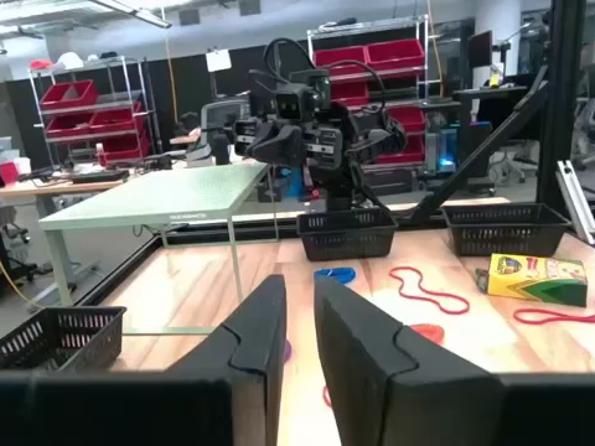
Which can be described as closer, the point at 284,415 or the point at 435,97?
the point at 284,415

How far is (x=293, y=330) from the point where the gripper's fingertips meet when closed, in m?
0.371

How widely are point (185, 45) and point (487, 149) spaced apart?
4.012m

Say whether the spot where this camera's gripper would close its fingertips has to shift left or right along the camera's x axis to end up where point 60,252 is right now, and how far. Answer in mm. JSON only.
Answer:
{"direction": "left", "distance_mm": 305}

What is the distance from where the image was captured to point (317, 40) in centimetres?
411.9

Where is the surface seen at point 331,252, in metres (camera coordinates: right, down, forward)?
(0.052, 0.046, 0.645)

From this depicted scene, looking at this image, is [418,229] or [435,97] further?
[435,97]

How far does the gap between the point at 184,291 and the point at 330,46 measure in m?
4.063

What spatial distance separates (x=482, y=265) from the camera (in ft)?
1.931

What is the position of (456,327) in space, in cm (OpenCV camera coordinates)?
(17.1, 11.3, 44.6)

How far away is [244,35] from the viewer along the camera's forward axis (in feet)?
13.341

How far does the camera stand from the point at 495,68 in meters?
3.742

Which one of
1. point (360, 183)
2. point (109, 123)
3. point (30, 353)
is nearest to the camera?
point (30, 353)

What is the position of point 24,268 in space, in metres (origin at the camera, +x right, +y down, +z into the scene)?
(-1.930, 0.319, 2.662)

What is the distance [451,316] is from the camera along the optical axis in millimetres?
469

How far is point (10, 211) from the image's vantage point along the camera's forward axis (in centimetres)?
262.0

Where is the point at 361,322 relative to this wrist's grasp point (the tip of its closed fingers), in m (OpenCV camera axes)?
(0.011, -0.001, -0.033)

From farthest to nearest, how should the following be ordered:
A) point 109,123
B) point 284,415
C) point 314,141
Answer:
point 109,123
point 314,141
point 284,415

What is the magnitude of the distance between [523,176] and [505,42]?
1221 millimetres

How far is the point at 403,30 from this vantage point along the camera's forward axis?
4.077 m

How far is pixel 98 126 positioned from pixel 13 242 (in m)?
2.049

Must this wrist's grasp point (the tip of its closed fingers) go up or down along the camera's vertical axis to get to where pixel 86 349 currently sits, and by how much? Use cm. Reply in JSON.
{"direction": "down", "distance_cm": 10.0}

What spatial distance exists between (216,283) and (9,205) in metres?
2.770

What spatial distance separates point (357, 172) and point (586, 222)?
360 millimetres

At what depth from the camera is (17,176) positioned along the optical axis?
231.5cm

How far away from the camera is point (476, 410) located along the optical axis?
3.9 cm

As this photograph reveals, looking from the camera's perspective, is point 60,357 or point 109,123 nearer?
point 60,357
